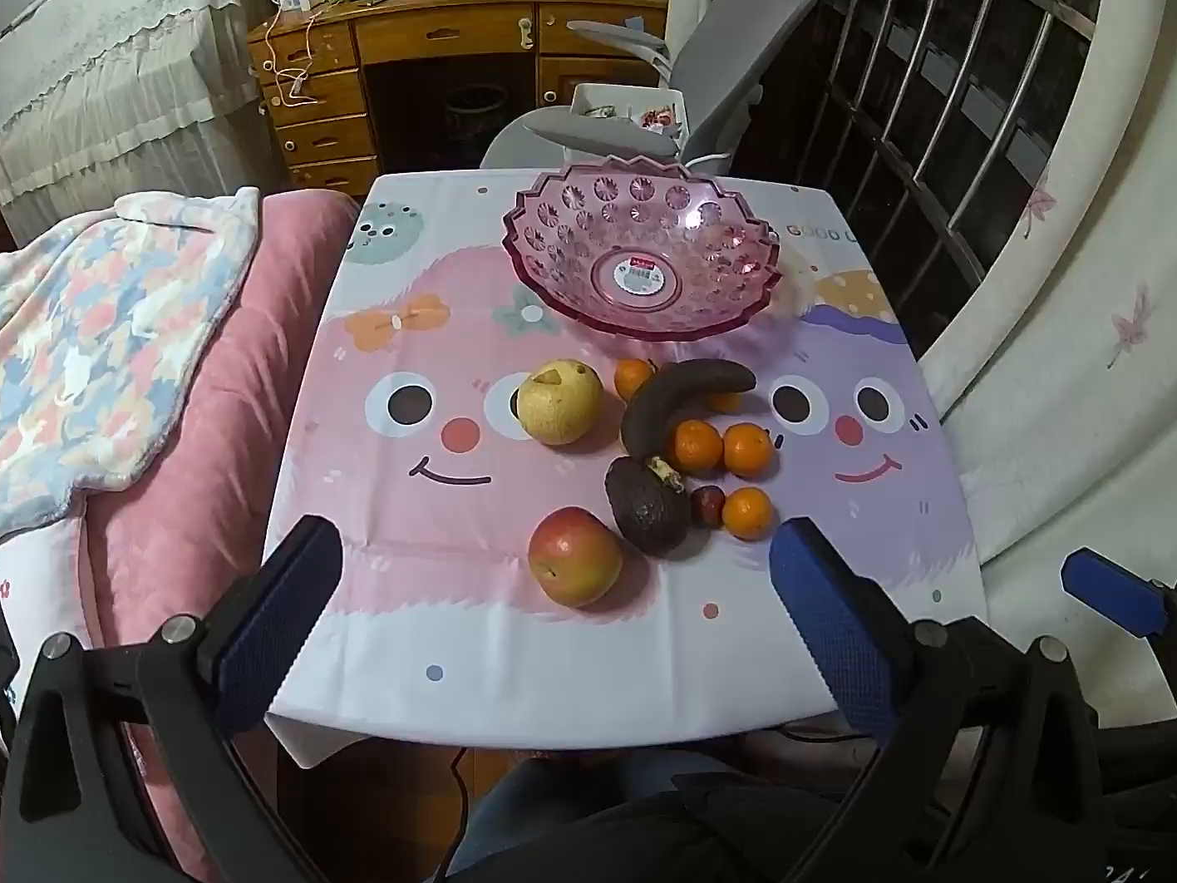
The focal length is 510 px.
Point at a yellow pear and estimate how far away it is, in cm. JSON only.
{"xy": [559, 400], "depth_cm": 38.6}
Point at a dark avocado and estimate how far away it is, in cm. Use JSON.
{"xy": [649, 504], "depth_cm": 34.6}
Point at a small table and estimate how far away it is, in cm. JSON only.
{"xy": [470, 678], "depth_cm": 32.1}
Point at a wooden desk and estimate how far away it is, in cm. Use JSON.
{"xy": [429, 38], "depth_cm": 110.6}
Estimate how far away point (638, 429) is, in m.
0.376
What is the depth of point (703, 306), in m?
0.488
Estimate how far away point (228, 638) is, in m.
0.067
